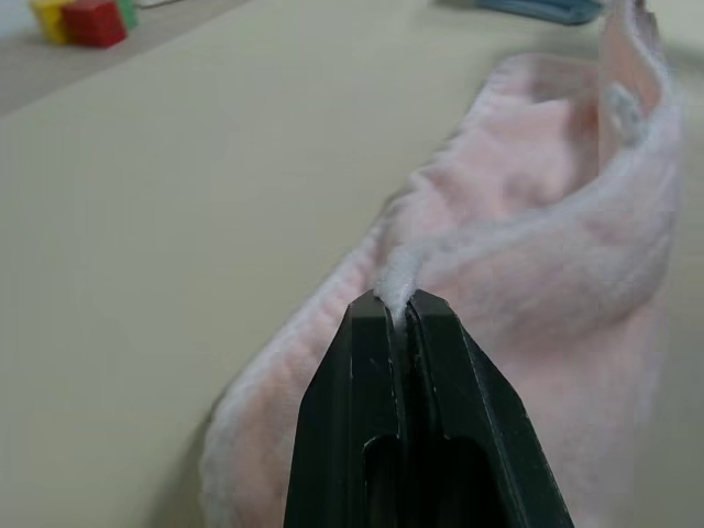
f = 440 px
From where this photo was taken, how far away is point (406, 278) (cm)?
Depth: 9.3 cm.
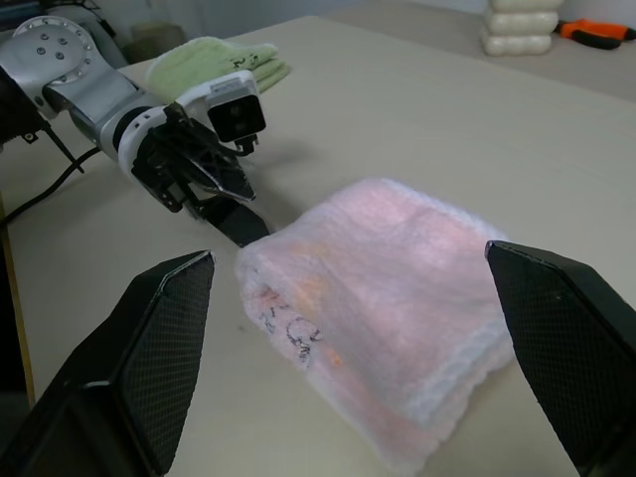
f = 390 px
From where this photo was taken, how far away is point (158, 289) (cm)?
Depth: 7.2 cm.
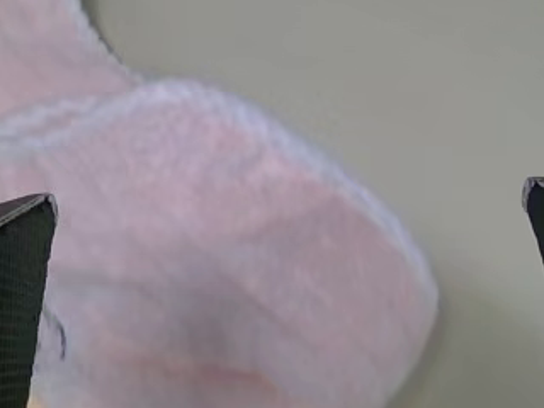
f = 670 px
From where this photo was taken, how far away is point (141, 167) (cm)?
Depth: 21.9 cm.
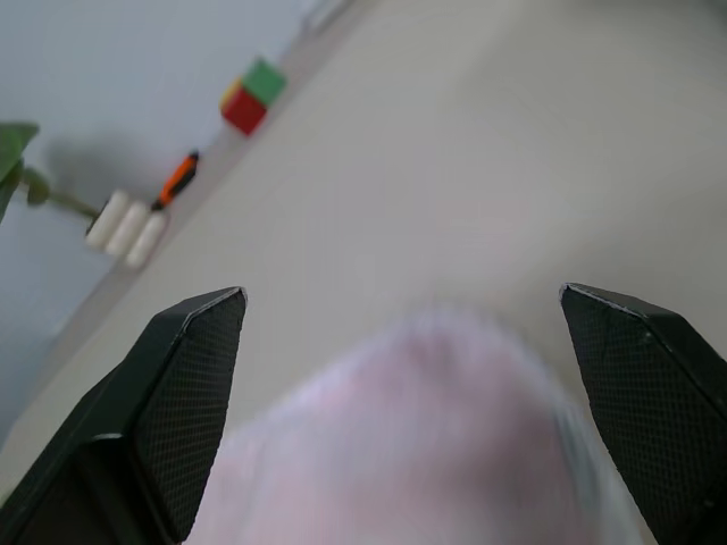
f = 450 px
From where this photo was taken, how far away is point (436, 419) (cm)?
Depth: 14.7 cm.
